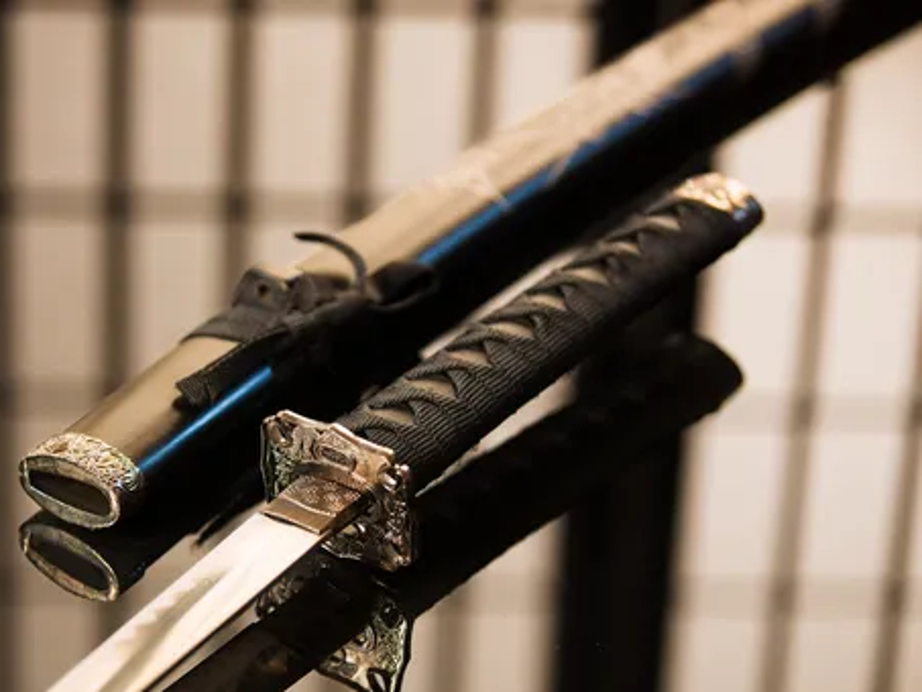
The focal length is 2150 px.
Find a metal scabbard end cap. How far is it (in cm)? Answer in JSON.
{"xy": [80, 479], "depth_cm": 84.2}
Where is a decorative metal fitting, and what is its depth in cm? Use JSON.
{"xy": [351, 473], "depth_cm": 78.1}
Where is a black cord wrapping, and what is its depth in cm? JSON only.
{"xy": [540, 334], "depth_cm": 87.5}
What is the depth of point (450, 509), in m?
0.91
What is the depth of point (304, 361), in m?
0.89
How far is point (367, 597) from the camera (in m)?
0.84
